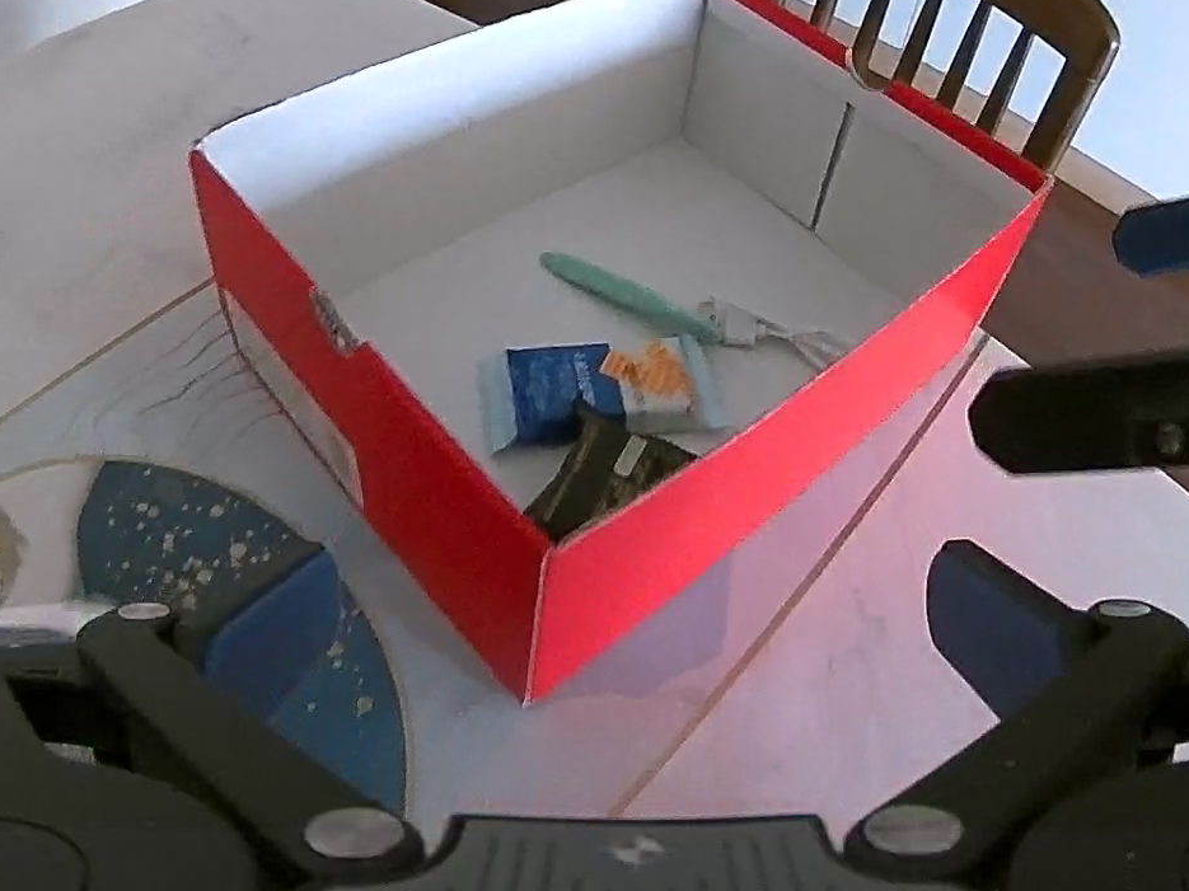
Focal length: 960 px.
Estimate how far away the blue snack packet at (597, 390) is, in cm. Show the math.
Physical span ≈ 9.7 cm
Edge pixels: (481, 402), (712, 379)
Span in the image = √((712 − 481)² + (402 − 379)²) = 232 px
Distance = focal length × physical span ÷ span in the image = 960 × 9.7 ÷ 232 = 40.1 cm
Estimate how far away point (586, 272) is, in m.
0.437
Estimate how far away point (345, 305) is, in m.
0.413
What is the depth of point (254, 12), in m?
0.580
